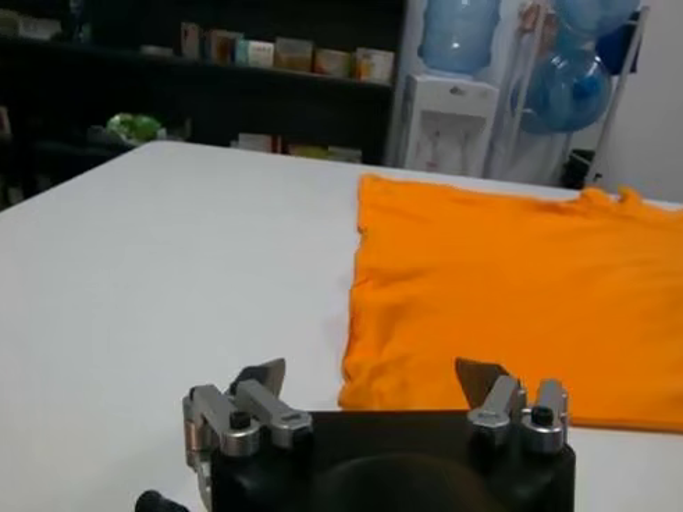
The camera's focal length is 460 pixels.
Prompt: depth from camera for pixel [640, 61]
Response: Maybe 1.864 metres.

Prompt: In terms of distance to the camera, which is greater: pixel [450, 145] or pixel [345, 253]?
Response: That would be pixel [450, 145].

Prompt: Depth estimate for pixel [309, 277], please.
Response: It's 0.368 metres away.

Prompt: If you measured straight from pixel [345, 253] to pixel [71, 434] with a ruler, what would you get?
Response: It comes to 0.254 metres.

Prompt: What's the distance from my viewpoint to pixel [338, 394]?
Response: Around 0.242 metres.

Prompt: between pixel [71, 434] and pixel [377, 295] which is further from camera
Response: Pixel [377, 295], it's more distant.

